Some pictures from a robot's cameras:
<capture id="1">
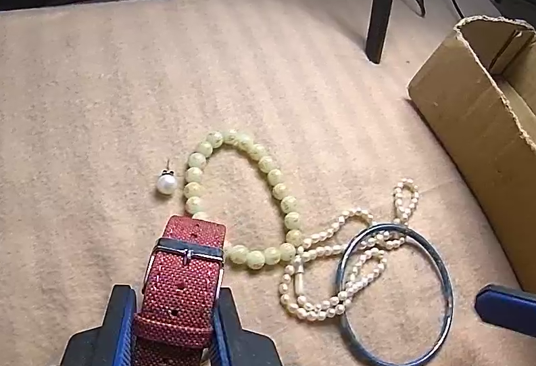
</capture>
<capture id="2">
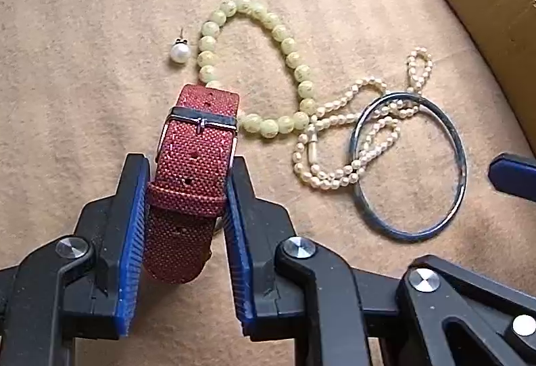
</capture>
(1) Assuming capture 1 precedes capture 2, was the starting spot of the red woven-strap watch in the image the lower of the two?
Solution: yes
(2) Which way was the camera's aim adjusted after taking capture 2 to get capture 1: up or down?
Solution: up
